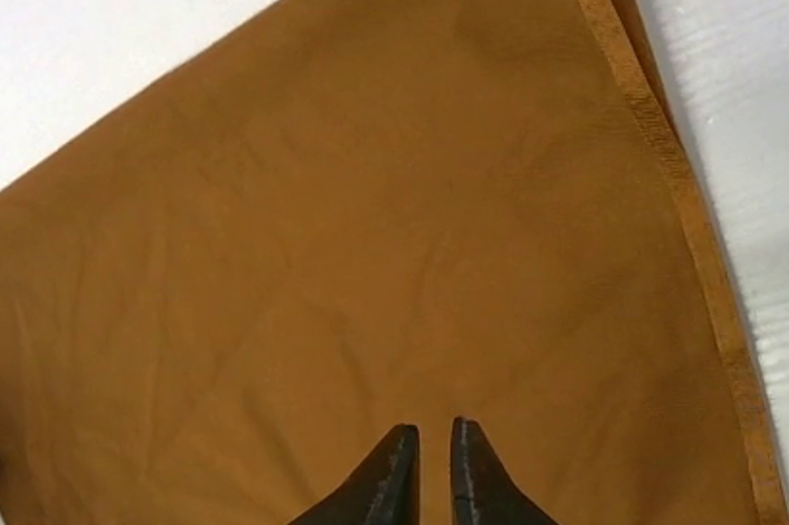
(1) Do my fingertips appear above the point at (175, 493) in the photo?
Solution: Yes
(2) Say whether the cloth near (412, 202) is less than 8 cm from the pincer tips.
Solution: No
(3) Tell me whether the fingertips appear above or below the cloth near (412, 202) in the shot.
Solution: Below
